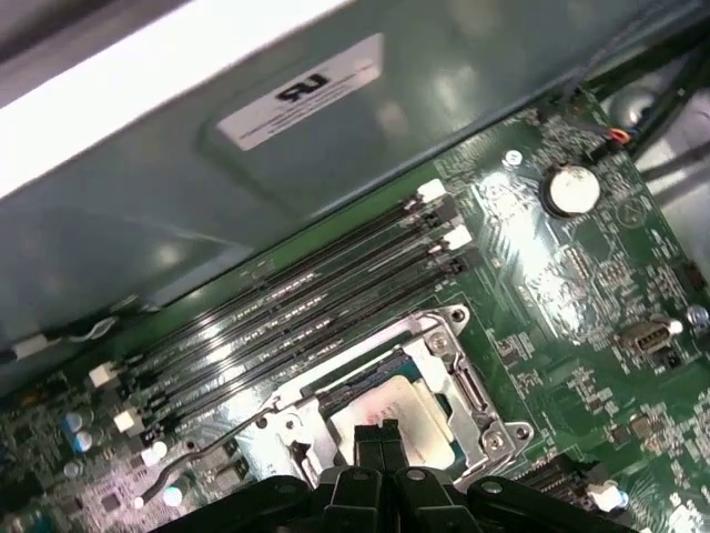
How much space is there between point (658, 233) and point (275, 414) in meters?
0.178

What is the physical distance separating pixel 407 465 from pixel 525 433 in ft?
0.281

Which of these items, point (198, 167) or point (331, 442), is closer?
point (198, 167)

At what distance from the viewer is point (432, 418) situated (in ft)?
0.580

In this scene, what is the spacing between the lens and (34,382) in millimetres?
188

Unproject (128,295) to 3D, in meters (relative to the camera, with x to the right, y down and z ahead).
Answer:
(-0.080, 0.009, 0.155)

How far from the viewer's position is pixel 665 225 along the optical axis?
18.3 centimetres

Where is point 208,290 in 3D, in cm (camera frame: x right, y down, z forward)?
(-6.1, 0.8, 18.6)

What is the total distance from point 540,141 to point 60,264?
0.177 meters

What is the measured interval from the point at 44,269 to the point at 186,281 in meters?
0.086

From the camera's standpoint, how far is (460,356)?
17.9cm

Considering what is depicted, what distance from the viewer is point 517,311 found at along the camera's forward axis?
184 millimetres

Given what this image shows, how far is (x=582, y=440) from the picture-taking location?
0.183 m

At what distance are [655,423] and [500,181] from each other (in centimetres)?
12.0

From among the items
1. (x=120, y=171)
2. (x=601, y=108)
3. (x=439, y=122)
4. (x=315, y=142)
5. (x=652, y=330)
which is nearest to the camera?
(x=120, y=171)

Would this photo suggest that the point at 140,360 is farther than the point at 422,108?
Yes

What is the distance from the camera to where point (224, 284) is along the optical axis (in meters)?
0.187

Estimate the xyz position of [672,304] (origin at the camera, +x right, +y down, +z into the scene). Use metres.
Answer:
(0.134, 0.014, 0.183)

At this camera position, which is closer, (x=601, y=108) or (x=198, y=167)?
(x=198, y=167)

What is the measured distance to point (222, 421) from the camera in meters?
0.187

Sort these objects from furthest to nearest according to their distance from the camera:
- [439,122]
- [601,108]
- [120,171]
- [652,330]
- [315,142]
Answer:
[601,108] → [652,330] → [439,122] → [315,142] → [120,171]

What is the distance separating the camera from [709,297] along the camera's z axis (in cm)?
18.2

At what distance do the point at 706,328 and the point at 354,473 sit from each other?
0.166 metres
